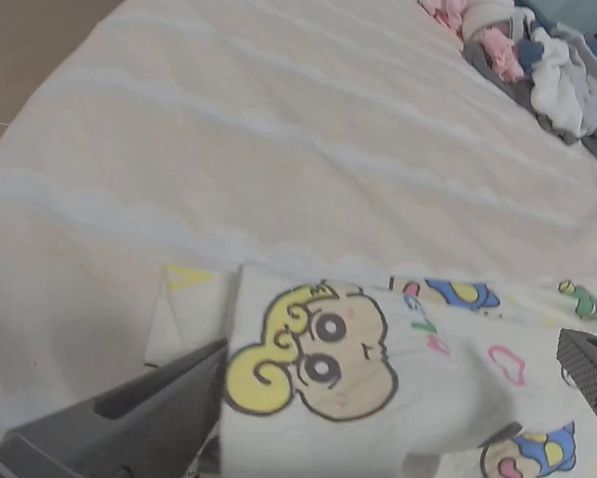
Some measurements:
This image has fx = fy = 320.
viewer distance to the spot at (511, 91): 37.4 cm.
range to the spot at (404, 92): 25.6 cm.
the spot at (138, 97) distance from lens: 16.2 cm.
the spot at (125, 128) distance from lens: 15.0 cm.
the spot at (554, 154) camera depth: 32.0 cm.
